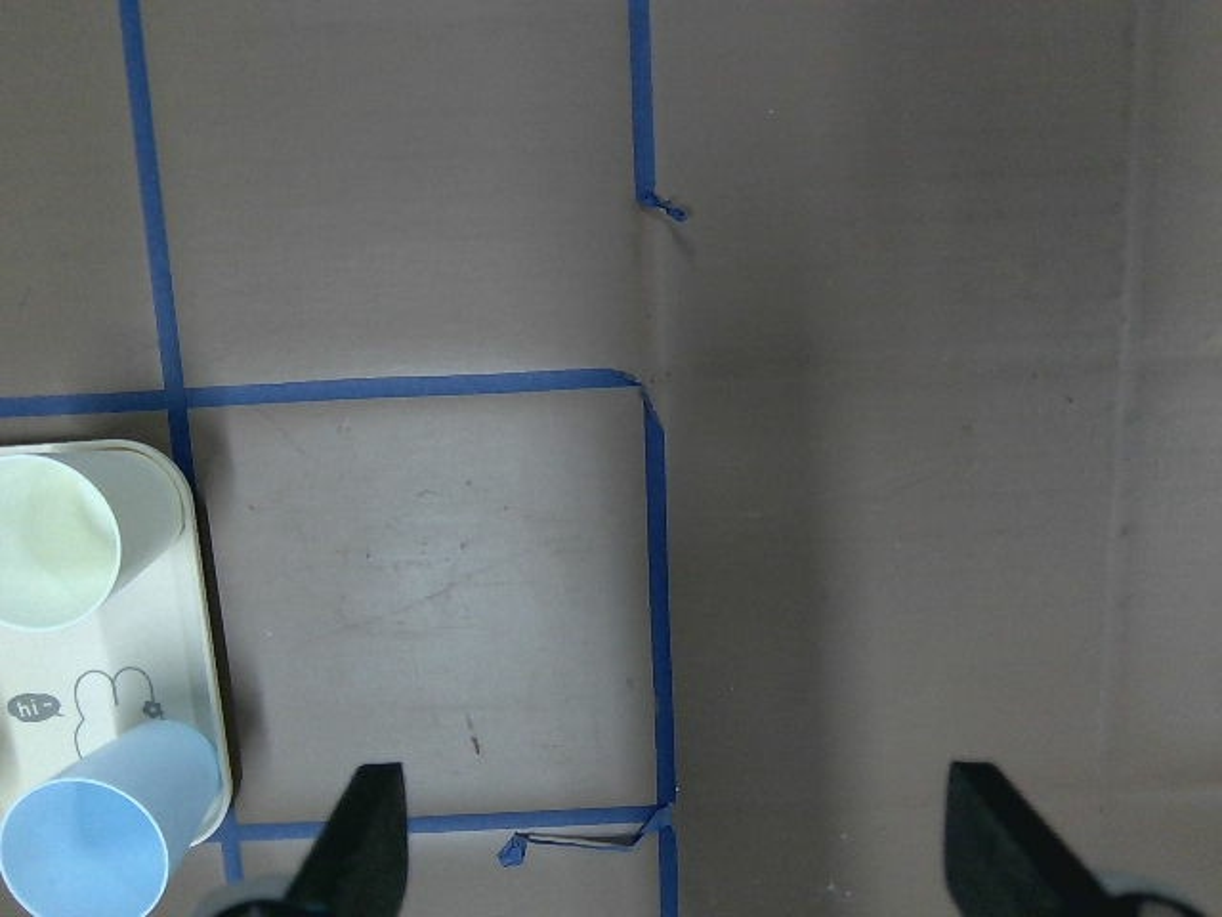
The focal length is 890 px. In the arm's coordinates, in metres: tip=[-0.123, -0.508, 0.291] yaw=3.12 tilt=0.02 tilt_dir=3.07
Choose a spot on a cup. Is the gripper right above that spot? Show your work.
Cup: pixel (96, 841)
Spot straight below the gripper: (633, 508)
Gap right in the image ≈ -0.274 m
Gap up in the image ≈ -0.158 m
Image right, in the arm's axes = (cos(yaw), sin(yaw)) = (cos(3.12), sin(3.12)) = (-1.000, 0.022)
Image up, in the arm's axes = (-sin(yaw), cos(yaw)) = (-0.022, -1.000)
Move = gap right × image right + gap up × image up = -0.274 × (-1.000, 0.022) + (-0.158) × (-0.022, -1.000) = (0.277, 0.152) m
Goal = tip + move = (-0.123, -0.508) + (0.277, 0.152) = (0.154, -0.356) m
Length of the move = √(0.277² + 0.152²) = 0.316 m
Lined up (within 0.02 m)? 0.316 ≥ 0.02, so no
